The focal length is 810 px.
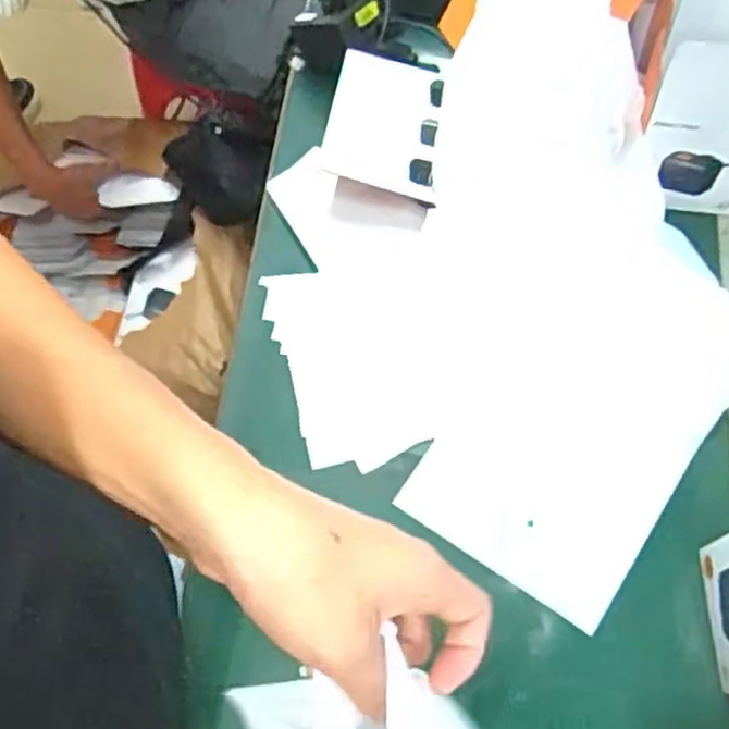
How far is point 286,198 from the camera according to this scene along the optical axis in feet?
2.388

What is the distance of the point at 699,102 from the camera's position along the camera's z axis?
0.575 meters

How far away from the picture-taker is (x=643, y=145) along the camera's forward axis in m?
0.615

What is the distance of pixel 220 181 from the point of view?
3.876 ft

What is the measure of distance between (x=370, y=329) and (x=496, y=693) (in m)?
0.290

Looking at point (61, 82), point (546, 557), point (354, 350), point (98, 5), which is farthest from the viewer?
point (61, 82)

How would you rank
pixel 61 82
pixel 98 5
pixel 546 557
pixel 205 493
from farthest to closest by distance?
pixel 61 82, pixel 98 5, pixel 546 557, pixel 205 493

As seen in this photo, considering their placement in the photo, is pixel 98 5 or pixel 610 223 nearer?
pixel 610 223

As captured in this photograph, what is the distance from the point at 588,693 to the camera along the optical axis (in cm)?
54.6

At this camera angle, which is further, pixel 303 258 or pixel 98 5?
pixel 98 5

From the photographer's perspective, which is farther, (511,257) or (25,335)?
(511,257)

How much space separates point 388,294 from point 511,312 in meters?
0.101

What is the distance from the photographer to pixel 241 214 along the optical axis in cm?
119.0

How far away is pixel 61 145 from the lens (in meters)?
1.218

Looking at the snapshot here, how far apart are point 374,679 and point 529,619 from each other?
26.1 cm

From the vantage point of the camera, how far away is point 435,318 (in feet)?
2.121

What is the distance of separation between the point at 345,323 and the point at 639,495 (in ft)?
0.876

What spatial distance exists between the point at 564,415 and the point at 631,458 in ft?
0.197

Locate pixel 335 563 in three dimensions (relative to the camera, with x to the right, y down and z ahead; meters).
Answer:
(-0.012, 0.081, 0.329)

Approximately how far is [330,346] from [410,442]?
0.107 m

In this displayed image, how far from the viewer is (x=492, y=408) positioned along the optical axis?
0.631 meters

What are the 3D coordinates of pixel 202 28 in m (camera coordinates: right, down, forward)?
(-0.230, -0.478, 1.157)

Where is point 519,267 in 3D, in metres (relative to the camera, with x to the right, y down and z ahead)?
(0.124, -0.078, 0.637)
